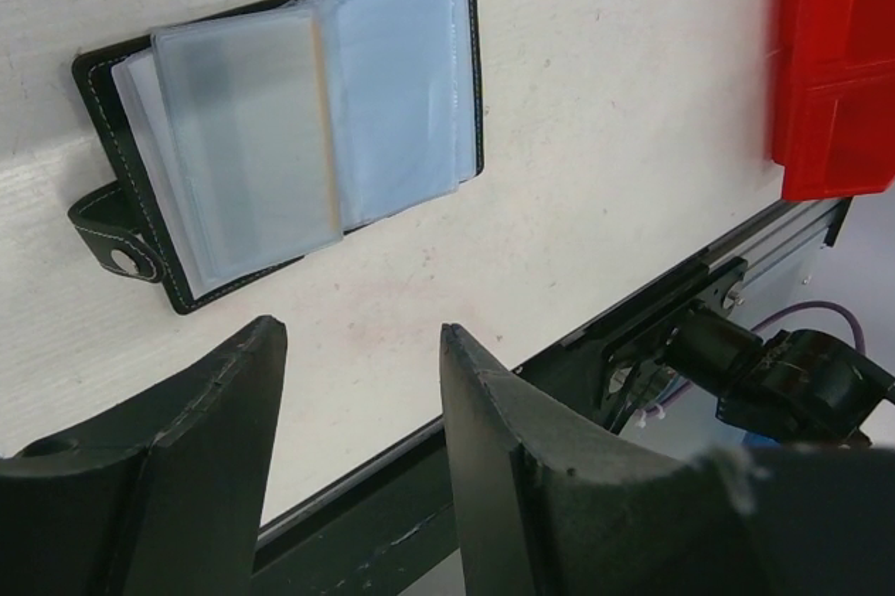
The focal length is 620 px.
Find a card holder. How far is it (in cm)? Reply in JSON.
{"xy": [231, 207], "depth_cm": 22.7}
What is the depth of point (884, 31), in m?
0.392
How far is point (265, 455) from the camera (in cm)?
12.9
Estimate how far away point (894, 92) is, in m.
0.486
